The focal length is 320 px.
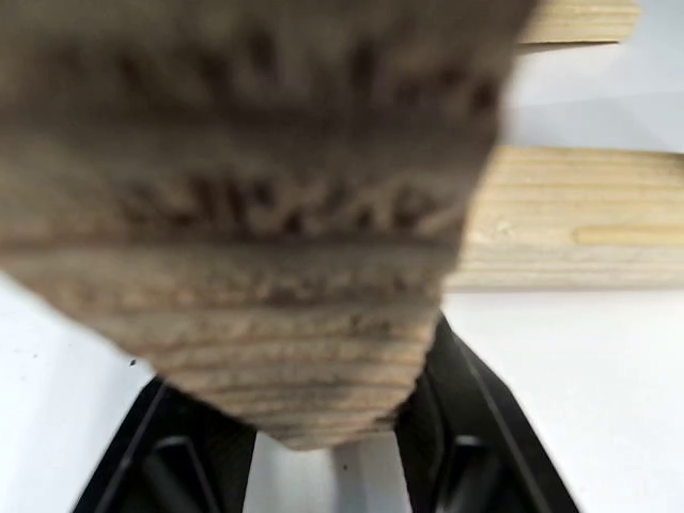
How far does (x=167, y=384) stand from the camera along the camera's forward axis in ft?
0.204

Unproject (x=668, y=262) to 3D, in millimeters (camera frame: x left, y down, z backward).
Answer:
(-96, -4, -93)

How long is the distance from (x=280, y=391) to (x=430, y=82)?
0.054 metres

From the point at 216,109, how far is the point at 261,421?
0.057 meters

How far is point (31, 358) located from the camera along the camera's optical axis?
0.341ft

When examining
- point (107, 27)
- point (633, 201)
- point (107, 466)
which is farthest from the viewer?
point (633, 201)

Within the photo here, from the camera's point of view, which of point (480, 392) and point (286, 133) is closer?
point (286, 133)

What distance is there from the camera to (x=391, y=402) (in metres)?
0.065

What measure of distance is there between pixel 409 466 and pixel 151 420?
5.0cm

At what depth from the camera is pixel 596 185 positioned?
0.090 meters

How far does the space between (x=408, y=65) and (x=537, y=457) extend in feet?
0.202

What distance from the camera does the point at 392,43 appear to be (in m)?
0.031

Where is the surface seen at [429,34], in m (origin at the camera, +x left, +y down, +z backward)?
(-0.009, -0.023, -0.031)

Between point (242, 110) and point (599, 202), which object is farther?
point (599, 202)

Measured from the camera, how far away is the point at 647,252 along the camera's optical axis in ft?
0.294

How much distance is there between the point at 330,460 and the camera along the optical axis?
3.48 inches

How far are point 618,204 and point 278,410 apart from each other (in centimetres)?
10.2

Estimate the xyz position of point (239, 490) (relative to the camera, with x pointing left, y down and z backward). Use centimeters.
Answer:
(2.0, 4.5, -6.8)

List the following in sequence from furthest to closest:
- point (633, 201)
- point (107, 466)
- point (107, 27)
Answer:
point (633, 201) → point (107, 466) → point (107, 27)

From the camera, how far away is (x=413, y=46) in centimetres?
3.1

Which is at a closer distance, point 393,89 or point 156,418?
point 393,89

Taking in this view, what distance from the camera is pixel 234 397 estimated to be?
6.2cm
